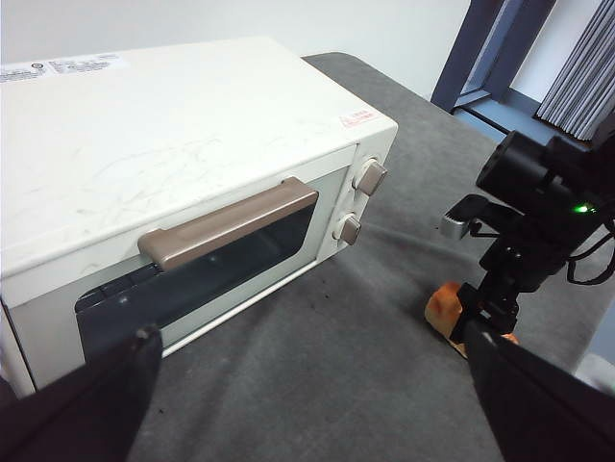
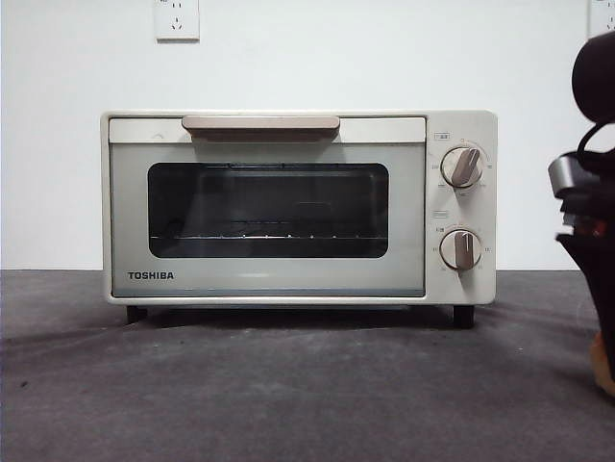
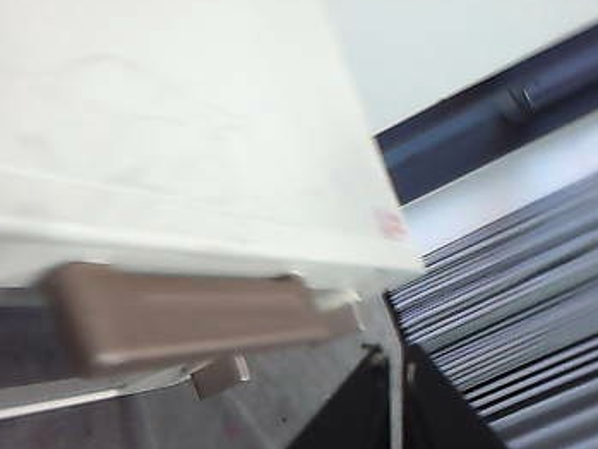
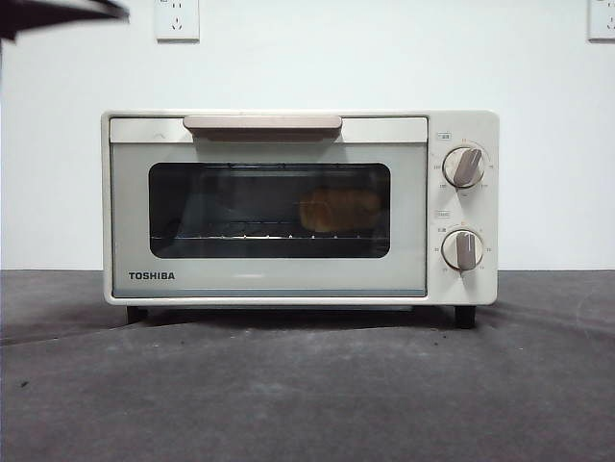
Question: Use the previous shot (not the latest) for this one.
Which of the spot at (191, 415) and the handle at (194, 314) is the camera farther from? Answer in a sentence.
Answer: The spot at (191, 415) lies farther out.

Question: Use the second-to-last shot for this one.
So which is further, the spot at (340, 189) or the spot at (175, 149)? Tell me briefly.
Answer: The spot at (340, 189), by depth.

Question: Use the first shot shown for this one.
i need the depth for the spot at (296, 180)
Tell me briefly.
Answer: About 35.2 cm from the camera.

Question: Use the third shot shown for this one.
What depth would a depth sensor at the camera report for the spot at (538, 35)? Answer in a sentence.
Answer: The camera is 139.6 cm from the spot at (538, 35).

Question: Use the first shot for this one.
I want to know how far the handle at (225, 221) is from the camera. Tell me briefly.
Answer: About 29.8 cm from the camera.

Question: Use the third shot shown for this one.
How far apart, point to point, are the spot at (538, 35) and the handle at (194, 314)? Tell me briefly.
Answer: Approximately 131.4 cm.

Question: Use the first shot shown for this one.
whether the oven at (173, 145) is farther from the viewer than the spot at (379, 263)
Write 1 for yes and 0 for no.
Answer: 0

